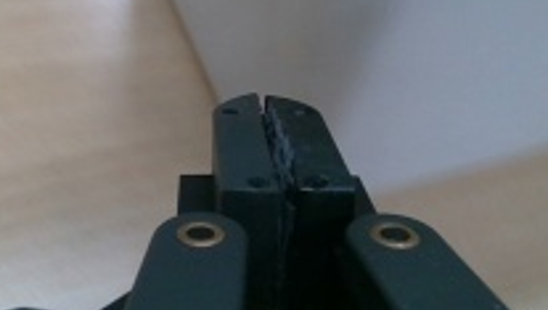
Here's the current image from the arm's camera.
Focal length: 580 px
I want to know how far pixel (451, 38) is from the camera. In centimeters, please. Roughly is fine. Around 13 cm.
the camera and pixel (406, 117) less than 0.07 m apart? Nope
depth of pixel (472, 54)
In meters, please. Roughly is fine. Estimated at 0.14 m.
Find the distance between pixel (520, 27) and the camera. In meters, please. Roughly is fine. I'd say 0.14 m.
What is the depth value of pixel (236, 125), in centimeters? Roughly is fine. It's roughly 10 cm from the lens.
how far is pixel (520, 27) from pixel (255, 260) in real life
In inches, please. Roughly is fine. Somewhere around 4 in.
